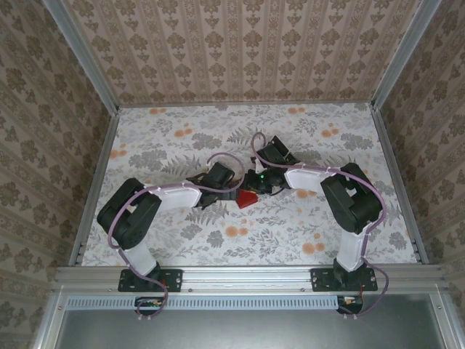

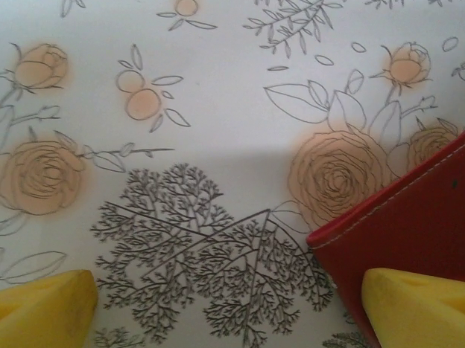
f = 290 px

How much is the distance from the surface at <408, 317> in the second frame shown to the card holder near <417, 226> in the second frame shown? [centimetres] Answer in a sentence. Going straight from the surface at <408, 317> in the second frame shown to the card holder near <417, 226> in the second frame shown covers 3 centimetres.
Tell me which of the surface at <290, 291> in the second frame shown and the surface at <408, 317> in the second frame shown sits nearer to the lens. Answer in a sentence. Between the surface at <290, 291> in the second frame shown and the surface at <408, 317> in the second frame shown, the lens is nearest to the surface at <408, 317> in the second frame shown.
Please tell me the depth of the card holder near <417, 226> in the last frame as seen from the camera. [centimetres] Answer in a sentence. The camera sees the card holder near <417, 226> in the last frame at a depth of 10 centimetres.
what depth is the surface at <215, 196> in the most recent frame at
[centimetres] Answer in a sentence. The surface at <215, 196> in the most recent frame sits 10 centimetres from the camera.
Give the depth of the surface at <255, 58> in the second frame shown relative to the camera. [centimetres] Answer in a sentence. The distance from the camera to the surface at <255, 58> in the second frame shown comes out to 11 centimetres.
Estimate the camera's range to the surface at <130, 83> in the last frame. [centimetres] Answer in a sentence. The estimated depth of the surface at <130, 83> in the last frame from the camera is 11 centimetres.
